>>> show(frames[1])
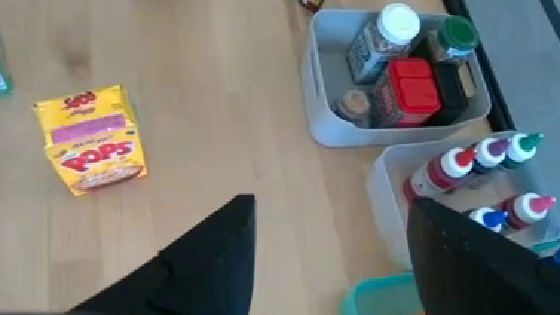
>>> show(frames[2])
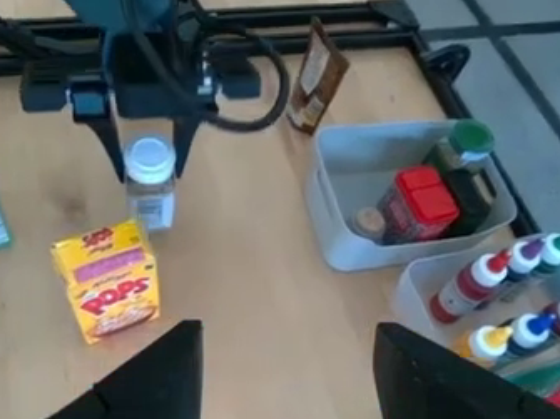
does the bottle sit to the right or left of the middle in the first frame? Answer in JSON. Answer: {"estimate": "right"}
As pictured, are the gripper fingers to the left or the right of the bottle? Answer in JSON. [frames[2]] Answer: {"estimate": "right"}
